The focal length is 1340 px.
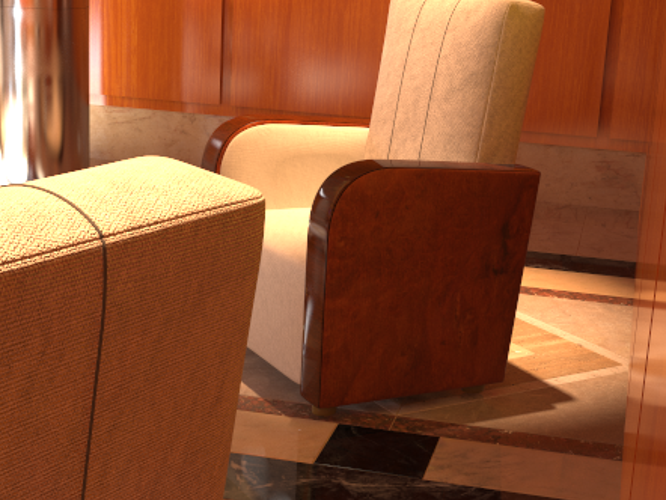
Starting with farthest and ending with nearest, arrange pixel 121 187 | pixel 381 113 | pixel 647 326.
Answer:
1. pixel 381 113
2. pixel 647 326
3. pixel 121 187

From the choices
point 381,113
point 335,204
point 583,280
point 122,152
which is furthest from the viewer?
point 122,152

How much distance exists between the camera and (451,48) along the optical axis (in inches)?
129

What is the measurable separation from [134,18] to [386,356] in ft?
10.1

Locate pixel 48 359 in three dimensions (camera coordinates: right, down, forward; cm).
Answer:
(-18, 7, 85)

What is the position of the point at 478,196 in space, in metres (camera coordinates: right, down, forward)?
(0.34, -0.12, 3.10)

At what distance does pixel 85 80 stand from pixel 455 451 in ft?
9.37

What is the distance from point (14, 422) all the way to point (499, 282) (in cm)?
244

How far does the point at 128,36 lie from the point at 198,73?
0.34 meters

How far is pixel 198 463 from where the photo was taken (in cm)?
104

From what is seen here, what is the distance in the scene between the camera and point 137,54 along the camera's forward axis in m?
5.79

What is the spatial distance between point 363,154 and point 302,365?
0.77 m

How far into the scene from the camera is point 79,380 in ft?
2.89

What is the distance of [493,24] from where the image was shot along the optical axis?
10.4ft

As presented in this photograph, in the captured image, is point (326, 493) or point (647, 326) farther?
point (326, 493)

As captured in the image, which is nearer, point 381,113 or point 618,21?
point 381,113

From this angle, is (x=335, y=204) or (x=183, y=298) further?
(x=335, y=204)

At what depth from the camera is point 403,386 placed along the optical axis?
314 centimetres

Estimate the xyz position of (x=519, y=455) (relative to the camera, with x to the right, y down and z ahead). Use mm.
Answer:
(412, 456, 2945)

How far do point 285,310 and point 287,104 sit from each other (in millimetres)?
2650

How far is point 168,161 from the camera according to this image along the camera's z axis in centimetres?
103

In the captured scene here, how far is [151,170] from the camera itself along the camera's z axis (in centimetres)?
98

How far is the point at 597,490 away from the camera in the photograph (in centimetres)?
279
